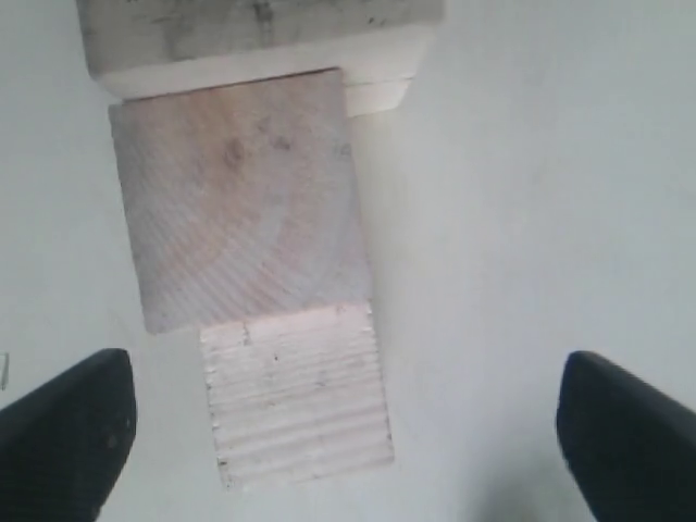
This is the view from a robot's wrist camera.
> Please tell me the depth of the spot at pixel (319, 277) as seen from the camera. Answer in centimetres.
About 13.5 cm from the camera.
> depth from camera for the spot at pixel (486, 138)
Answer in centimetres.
Approximately 19.8 cm.
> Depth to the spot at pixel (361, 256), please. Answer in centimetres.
The depth is 13.4 cm.
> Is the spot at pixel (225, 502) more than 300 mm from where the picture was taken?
No.
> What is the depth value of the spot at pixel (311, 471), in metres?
I'd estimate 0.152 m.
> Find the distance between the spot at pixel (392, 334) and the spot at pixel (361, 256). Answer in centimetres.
Close to 7.4 cm.
